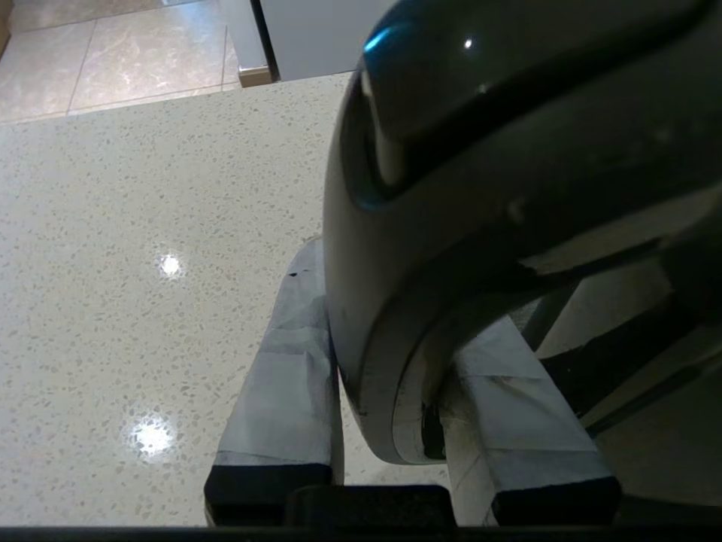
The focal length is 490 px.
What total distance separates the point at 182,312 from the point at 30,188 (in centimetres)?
19.7

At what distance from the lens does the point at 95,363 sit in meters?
0.298

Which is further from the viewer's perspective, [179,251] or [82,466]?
[179,251]

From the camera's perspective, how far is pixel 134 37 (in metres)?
1.816

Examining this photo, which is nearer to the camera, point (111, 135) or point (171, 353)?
point (171, 353)

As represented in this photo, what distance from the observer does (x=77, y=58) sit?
179.0 cm

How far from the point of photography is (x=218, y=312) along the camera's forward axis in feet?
1.015

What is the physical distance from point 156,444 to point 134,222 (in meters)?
0.169

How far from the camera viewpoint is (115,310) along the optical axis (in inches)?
12.49

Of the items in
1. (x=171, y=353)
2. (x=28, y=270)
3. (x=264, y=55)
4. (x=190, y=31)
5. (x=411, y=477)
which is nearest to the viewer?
(x=411, y=477)

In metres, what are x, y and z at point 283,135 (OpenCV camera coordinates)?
(-0.062, -0.108, 0.387)

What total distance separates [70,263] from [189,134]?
13.9cm

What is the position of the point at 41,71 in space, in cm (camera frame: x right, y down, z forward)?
(-121.3, -75.6, 177.3)

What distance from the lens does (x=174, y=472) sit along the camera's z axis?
0.852 feet

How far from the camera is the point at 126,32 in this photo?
183.2 cm

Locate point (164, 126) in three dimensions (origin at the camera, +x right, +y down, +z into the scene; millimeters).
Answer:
(-168, -123, 405)

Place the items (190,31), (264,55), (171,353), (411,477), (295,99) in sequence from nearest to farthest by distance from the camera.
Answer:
(411,477) < (171,353) < (295,99) < (264,55) < (190,31)

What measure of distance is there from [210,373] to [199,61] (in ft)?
5.577

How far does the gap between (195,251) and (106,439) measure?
13.3 centimetres

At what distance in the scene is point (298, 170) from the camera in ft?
1.200

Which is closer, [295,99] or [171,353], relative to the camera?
[171,353]

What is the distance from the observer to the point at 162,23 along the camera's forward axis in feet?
6.038

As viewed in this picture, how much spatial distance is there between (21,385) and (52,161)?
202 mm
